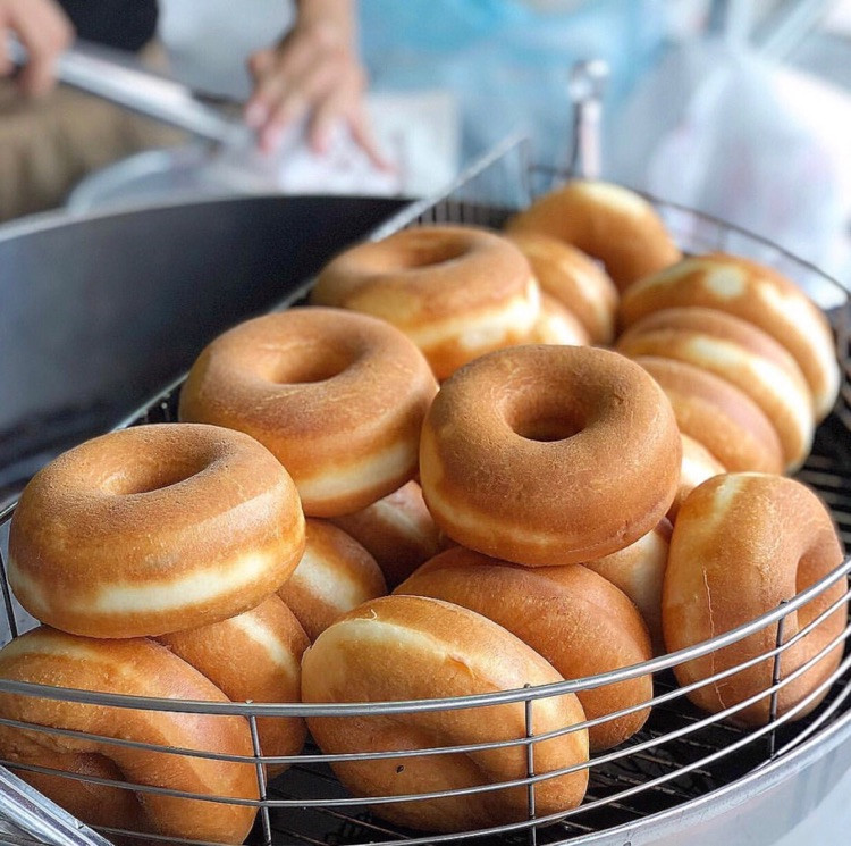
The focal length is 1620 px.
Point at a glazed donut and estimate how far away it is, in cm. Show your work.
Location: (154, 530)
Edge pixels: (9, 560), (297, 503)
Size in the image = √((297 - 9)² + (560 - 503)²) = 294 px
Real size ≈ 10.0 cm
Distance from the camera = focal length × real size / size in the image = 1620 × 10.0 / 294 = 55.1 cm
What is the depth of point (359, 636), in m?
0.548
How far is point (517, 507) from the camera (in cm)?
56.7
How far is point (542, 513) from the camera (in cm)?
56.5
